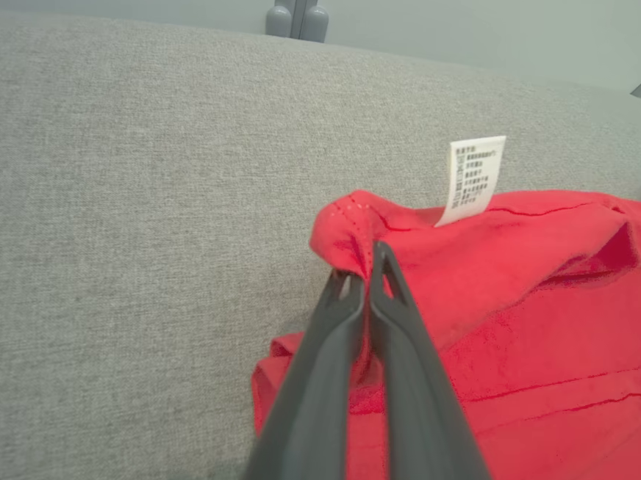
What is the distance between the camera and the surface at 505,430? It's roughly 0.169 metres from the lens.
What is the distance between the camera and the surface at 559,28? It's roughly 0.681 metres from the lens.
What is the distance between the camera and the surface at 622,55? It's roughly 0.778 metres from the lens.
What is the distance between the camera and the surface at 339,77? It's roughly 0.289 metres from the lens.
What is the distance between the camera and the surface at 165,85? It's roughly 0.235 metres from the lens.
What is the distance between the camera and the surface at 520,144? It's roughly 0.294 metres from the lens.
